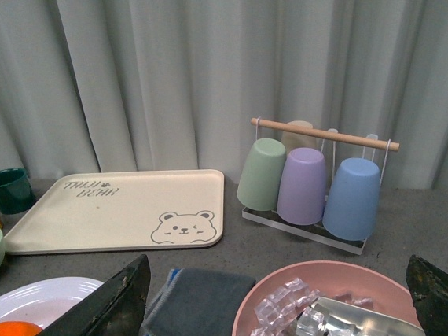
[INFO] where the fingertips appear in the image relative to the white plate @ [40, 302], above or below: above
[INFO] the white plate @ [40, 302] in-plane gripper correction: left: 27.9 cm, down: 25.9 cm
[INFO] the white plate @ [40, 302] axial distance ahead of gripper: 20.3 cm
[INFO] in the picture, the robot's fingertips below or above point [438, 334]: above
